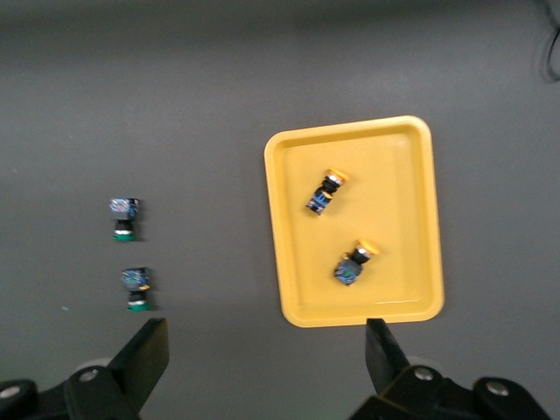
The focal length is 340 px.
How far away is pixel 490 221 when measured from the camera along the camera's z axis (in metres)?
0.550

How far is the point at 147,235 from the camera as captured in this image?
633mm

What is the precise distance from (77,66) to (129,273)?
39.3 cm

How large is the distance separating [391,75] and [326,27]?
5.23 inches

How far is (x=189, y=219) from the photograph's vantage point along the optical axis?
2.031ft

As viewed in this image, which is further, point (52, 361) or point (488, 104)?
point (52, 361)

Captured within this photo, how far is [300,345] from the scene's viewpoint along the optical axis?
616 mm

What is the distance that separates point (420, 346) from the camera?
0.586 m

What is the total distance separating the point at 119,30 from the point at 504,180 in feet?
2.324

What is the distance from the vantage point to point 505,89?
527 millimetres

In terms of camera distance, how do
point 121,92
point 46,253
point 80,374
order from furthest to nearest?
point 46,253 > point 121,92 > point 80,374

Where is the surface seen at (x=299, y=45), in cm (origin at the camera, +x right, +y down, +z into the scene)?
(2.9, -27.6, 56.2)

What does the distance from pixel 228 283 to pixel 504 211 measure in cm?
48.4

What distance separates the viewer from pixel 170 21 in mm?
587

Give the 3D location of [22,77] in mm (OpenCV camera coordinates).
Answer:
(-493, -254, 636)

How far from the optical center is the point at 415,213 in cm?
56.6

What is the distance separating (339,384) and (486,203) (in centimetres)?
40.5

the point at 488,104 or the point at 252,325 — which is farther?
the point at 252,325

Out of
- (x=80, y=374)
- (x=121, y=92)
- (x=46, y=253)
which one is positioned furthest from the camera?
(x=46, y=253)

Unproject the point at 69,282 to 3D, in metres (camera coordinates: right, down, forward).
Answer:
(-0.423, 0.141, 0.667)

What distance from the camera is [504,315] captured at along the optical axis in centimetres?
56.2

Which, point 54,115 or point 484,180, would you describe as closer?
point 484,180

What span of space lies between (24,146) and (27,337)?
0.390 metres
